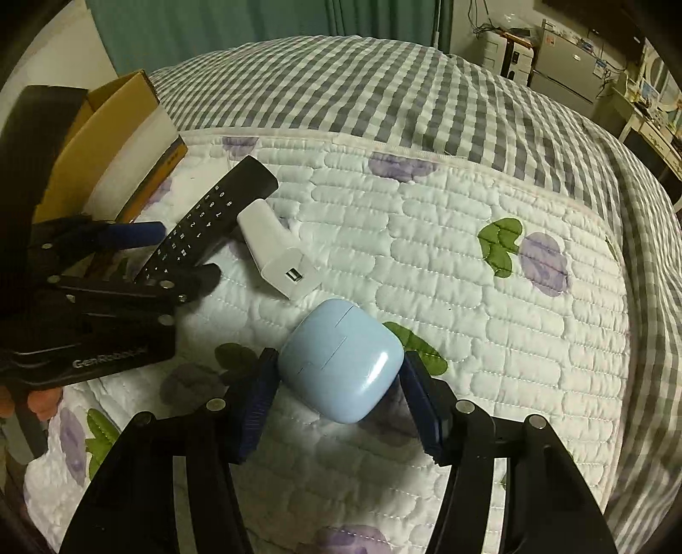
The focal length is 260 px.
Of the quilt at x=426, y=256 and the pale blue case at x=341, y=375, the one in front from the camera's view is the pale blue case.
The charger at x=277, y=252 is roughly 2.4 cm across.
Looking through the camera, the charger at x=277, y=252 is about 12.5 cm away.
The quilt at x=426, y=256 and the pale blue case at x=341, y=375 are 8.4 cm apart.
